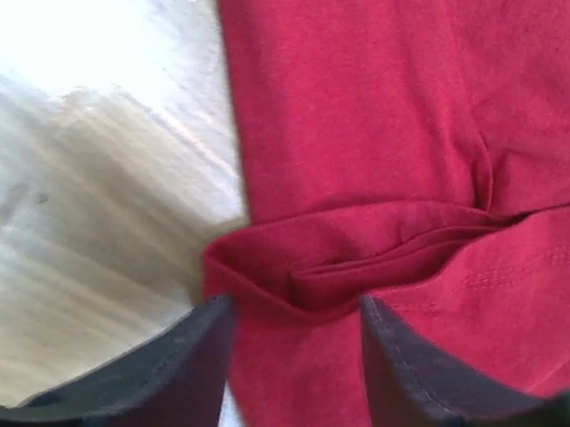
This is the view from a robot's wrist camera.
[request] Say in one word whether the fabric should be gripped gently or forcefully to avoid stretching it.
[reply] Gently
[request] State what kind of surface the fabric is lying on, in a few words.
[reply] A pale, wood-like surface
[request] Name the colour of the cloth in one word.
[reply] Red
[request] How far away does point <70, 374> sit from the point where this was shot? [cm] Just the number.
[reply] 15.4
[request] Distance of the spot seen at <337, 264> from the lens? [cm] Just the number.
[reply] 16.6
